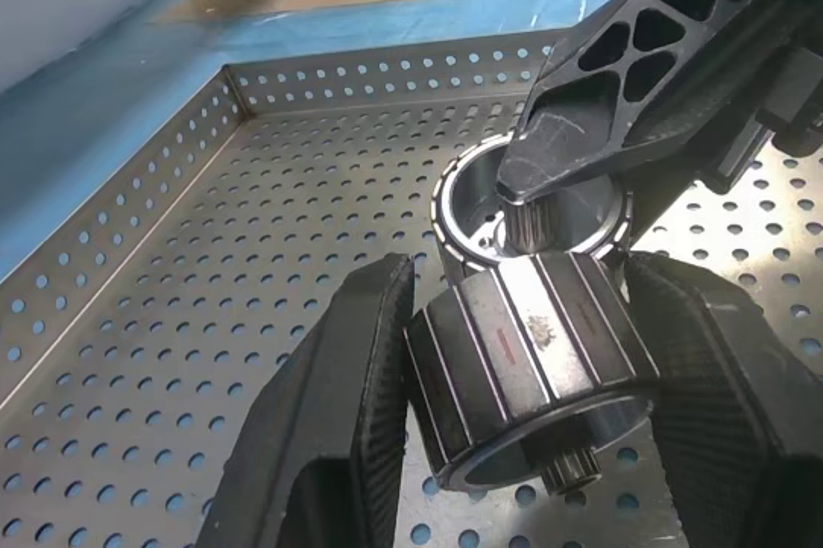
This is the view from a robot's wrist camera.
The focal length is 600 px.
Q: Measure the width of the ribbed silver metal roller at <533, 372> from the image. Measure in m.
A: 0.034
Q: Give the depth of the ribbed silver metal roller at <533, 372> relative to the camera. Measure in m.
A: 0.078
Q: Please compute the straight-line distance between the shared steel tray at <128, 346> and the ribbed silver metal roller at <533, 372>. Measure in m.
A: 0.245
